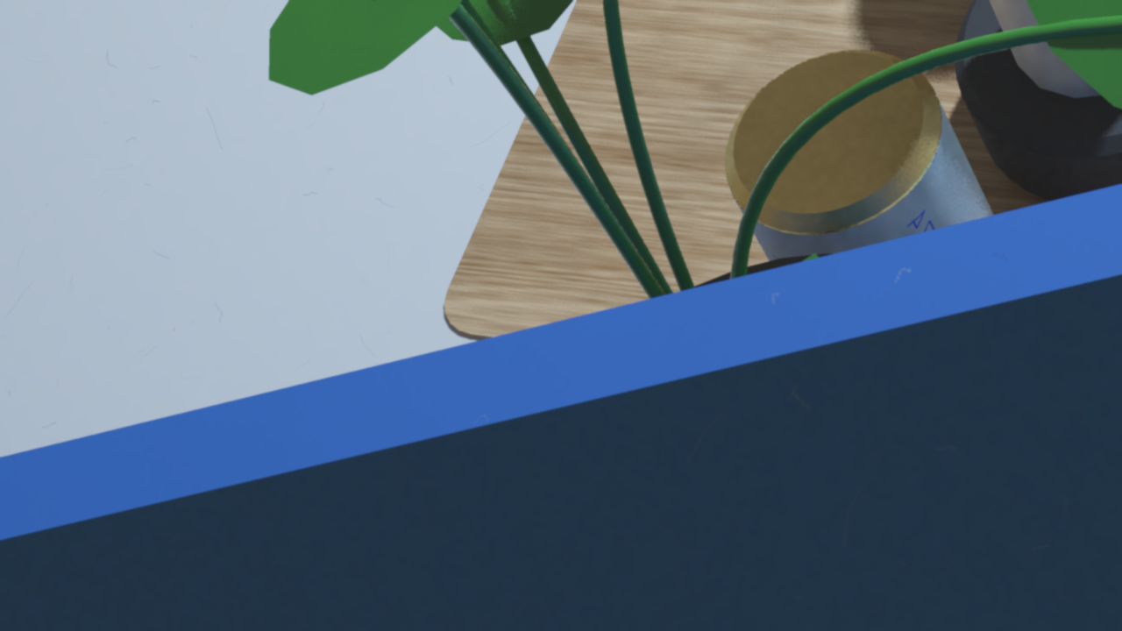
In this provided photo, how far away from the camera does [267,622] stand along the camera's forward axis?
77.7cm

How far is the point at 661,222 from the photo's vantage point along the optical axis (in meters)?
0.972

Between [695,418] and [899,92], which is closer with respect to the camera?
[695,418]

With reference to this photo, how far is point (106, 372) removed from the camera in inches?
52.92

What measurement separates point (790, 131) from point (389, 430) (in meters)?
0.415

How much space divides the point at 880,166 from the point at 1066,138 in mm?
115

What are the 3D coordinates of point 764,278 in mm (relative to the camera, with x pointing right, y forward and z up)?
(38, 719, 7)

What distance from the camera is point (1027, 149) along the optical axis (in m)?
1.209

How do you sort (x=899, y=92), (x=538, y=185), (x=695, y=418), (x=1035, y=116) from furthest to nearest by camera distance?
(x=538, y=185) → (x=1035, y=116) → (x=899, y=92) → (x=695, y=418)

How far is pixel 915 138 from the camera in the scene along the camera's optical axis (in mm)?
1108

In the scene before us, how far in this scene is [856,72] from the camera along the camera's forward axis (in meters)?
1.131

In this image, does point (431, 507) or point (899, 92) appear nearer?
point (431, 507)

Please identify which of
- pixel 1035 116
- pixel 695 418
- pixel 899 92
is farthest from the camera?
pixel 1035 116

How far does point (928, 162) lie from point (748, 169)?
0.054 meters

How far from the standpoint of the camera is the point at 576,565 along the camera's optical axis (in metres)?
0.762

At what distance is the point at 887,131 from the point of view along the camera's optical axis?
3.653 feet

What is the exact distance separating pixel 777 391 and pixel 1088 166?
0.506 meters

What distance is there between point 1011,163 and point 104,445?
20.85 inches

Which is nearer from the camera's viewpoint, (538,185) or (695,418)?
(695,418)

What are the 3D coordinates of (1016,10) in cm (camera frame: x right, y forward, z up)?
(13.9, 118.3, 9.3)

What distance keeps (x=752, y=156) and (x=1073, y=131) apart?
0.128 m

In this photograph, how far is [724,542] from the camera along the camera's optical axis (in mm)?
756

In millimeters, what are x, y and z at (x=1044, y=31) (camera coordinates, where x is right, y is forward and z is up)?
(107, 851, 63)
